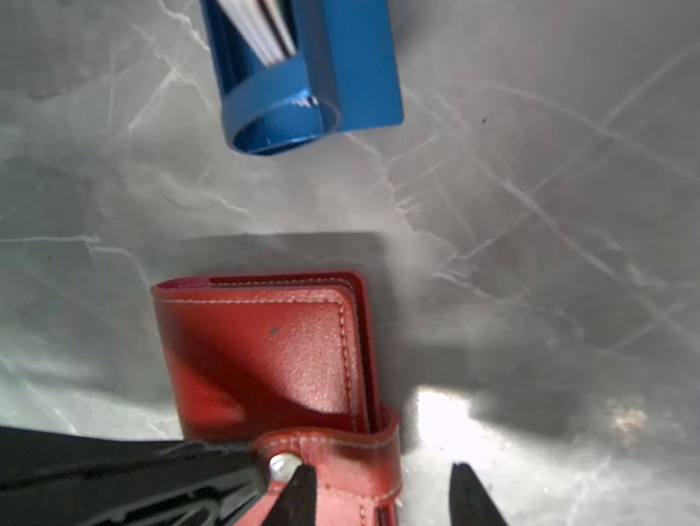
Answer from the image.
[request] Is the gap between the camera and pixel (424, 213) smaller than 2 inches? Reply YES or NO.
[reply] NO
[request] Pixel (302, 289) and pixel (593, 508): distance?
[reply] 4.0 inches
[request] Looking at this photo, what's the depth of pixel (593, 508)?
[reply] 4.0 inches
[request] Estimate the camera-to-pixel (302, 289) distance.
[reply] 4.1 inches
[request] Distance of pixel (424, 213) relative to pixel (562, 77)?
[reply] 1.7 inches
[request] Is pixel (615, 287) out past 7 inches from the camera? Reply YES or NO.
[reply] NO
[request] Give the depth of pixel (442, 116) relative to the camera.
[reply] 3.8 inches
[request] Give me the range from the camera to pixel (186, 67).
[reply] 4.9 inches
